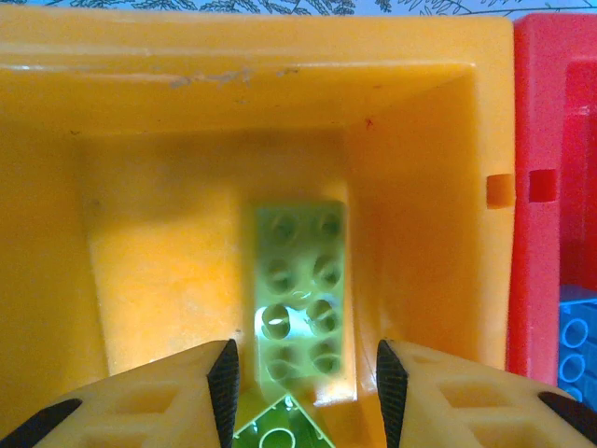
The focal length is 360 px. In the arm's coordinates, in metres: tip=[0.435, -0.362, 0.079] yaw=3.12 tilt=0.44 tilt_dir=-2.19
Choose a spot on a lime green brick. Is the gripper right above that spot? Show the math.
Lime green brick: at (298, 279)
Spot straight below the gripper: (282, 314)
Gap right in the image ≈ 0.007 m
Gap up in the image ≈ 0.012 m
Image right, in the arm's axes = (cos(yaw), sin(yaw)) = (cos(3.12), sin(3.12)) = (-1.000, 0.022)
Image up, in the arm's axes = (-sin(yaw), cos(yaw)) = (-0.022, -1.000)
Move = gap right × image right + gap up × image up = 0.007 × (-1.000, 0.022) + 0.012 × (-0.022, -1.000) = (-0.007, -0.012) m
Goal = tip + move = (0.435, -0.362) + (-0.007, -0.012) = (0.428, -0.374) m
Distance to move = √((-0.007)² + (-0.012)²) = 0.014 m
Lined up (within 0.02 m)? 0.014 < 0.02, so yes
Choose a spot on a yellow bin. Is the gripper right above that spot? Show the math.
Yellow bin: at (187, 84)
Spot straight below the gripper: (282, 314)
Gap right in the image ≈ -0.026 m
Gap up in the image ≈ 0.064 m
Image right, in the arm's axes = (cos(yaw), sin(yaw)) = (cos(3.12), sin(3.12)) = (-1.000, 0.022)
Image up, in the arm's axes = (-sin(yaw), cos(yaw)) = (-0.022, -1.000)
Move = gap right × image right + gap up × image up = -0.026 × (-1.000, 0.022) + 0.064 × (-0.022, -1.000) = (0.025, -0.065) m
Goal = tip + move = (0.435, -0.362) + (0.025, -0.065) = (0.460, -0.427) m
Distance to move = √(0.025² + (-0.065)²) = 0.070 m
Lined up (within 0.02 m)? 0.070 ≥ 0.02, so no
